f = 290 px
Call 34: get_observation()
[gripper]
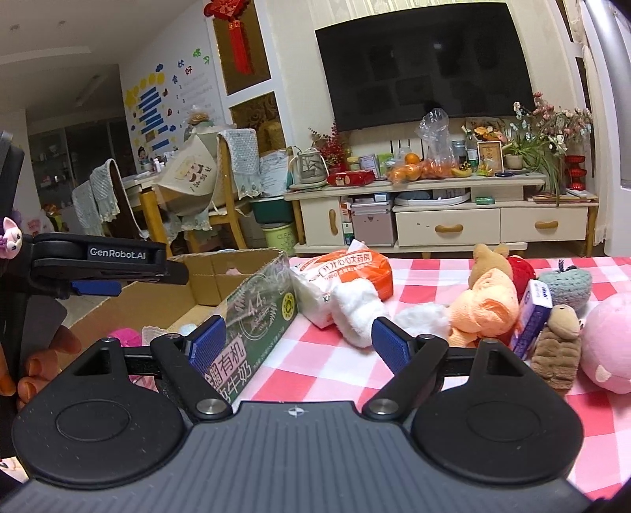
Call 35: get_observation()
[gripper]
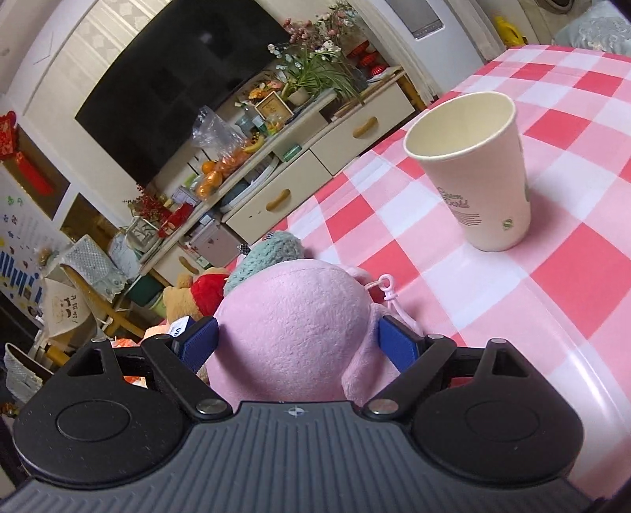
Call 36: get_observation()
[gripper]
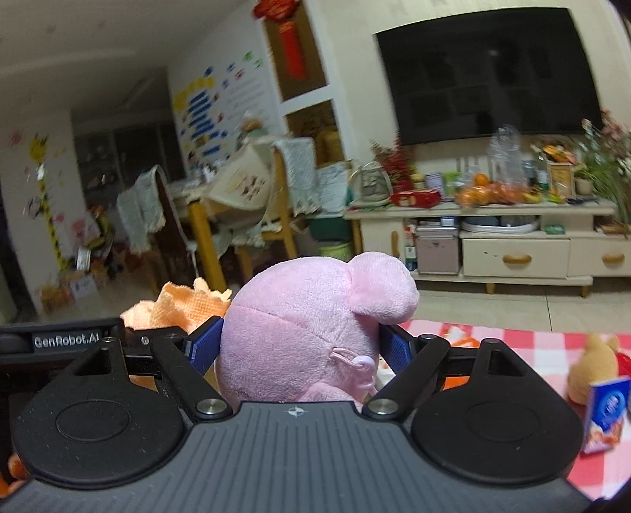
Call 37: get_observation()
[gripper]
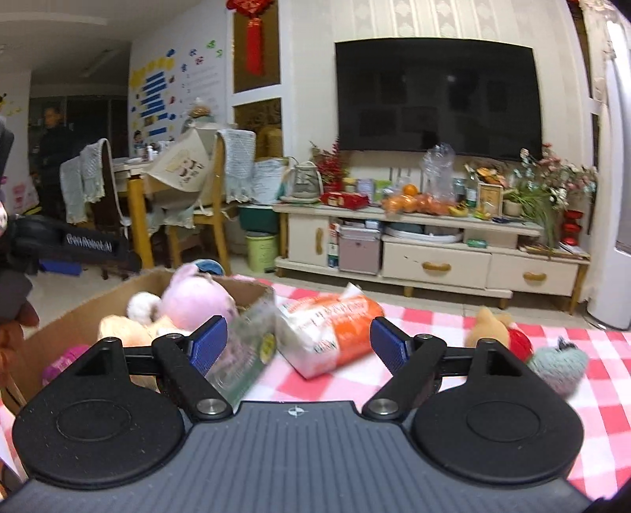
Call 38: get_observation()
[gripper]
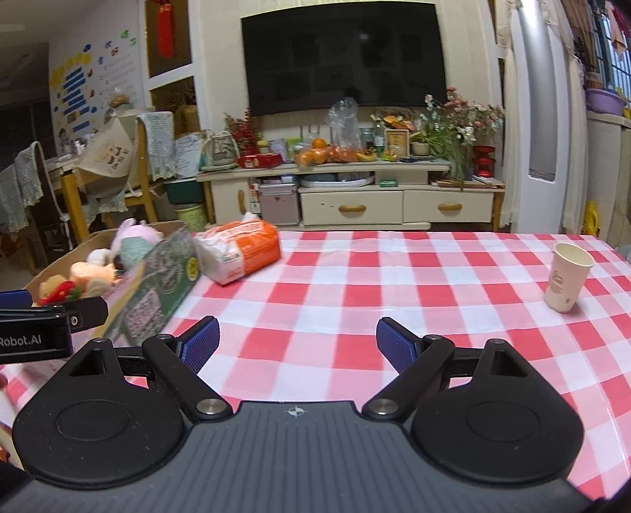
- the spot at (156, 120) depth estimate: 1.47 m.
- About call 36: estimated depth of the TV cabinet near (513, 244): 0.98 m.
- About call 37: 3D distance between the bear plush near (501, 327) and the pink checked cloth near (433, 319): 0.15 m.
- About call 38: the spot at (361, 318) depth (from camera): 0.35 m.
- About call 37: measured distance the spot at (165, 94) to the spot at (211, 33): 0.69 m.
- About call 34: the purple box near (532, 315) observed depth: 0.20 m.
